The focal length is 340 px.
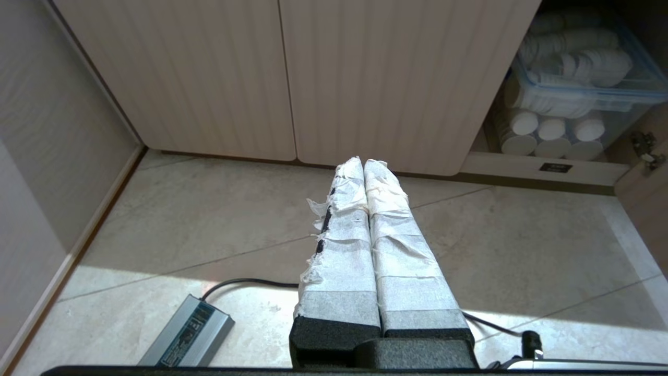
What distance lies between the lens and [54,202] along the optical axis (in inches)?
28.73

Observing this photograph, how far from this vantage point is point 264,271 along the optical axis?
2.605 feet

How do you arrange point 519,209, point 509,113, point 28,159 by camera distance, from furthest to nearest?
point 519,209 > point 509,113 > point 28,159

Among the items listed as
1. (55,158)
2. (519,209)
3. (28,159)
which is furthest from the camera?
(519,209)

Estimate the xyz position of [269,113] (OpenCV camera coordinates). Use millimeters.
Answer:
(-151, -189, 790)

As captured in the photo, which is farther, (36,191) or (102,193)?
(102,193)

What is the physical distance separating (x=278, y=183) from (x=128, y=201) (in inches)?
15.73

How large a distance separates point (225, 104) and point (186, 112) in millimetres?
109

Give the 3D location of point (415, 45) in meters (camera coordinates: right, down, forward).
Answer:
(0.146, -0.271, 0.615)

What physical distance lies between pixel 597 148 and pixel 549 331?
1.533 feet

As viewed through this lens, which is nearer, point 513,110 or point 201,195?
point 513,110

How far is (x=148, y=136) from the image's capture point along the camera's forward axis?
2.964ft

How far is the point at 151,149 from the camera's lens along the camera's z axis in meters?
1.016

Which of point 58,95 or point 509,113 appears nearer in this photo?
point 58,95

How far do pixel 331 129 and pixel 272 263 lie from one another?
0.348 m

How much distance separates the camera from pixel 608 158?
0.876 m

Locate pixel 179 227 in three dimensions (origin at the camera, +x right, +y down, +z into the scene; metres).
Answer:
(-0.393, 0.084, 0.858)

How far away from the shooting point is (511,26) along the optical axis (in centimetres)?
57.0

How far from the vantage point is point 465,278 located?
0.791 metres

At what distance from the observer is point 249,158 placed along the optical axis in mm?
996

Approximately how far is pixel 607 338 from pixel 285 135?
838 millimetres

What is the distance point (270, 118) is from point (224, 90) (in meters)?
0.118

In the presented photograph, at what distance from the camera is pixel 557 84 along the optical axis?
725 millimetres
